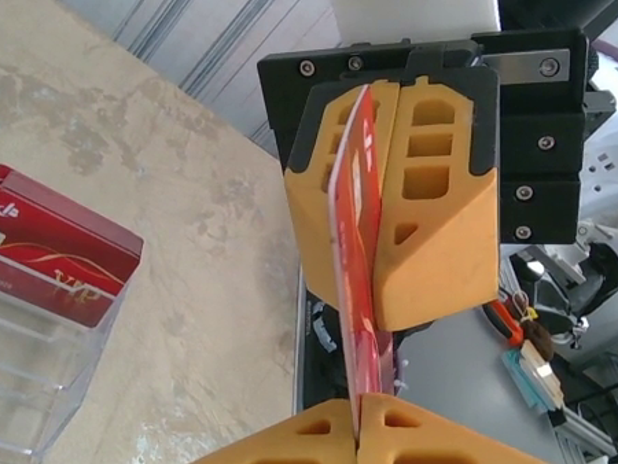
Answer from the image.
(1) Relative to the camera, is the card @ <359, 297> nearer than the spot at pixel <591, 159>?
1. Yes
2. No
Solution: 1.
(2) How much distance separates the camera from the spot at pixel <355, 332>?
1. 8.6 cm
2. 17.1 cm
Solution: 1.
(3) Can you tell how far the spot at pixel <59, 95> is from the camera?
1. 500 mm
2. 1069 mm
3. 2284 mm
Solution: 1.
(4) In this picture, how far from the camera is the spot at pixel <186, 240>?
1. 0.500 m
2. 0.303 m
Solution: 1.
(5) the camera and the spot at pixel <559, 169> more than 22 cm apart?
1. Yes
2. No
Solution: 2.
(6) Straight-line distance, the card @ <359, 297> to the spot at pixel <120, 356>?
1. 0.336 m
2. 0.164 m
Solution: 1.
